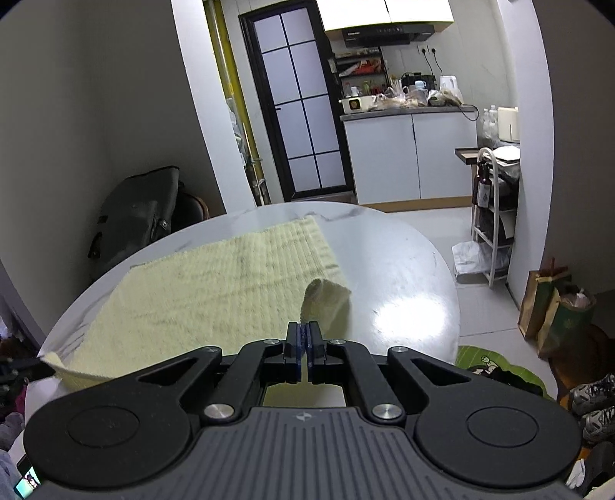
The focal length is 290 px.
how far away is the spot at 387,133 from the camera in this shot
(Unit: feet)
~5.9 ft
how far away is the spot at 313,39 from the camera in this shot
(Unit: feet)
~6.4 ft
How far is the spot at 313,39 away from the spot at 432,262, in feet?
~8.3 ft
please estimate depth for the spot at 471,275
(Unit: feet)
~4.3 ft
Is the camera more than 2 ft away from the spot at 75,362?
no
